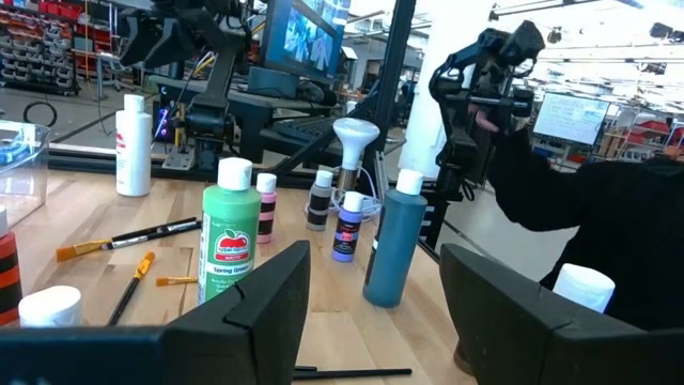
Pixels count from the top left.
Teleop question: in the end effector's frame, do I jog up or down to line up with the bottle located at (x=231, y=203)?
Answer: Move down.
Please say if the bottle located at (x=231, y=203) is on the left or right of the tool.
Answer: Left, no doubt.
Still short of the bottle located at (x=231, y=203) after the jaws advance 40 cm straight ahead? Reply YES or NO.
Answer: NO.
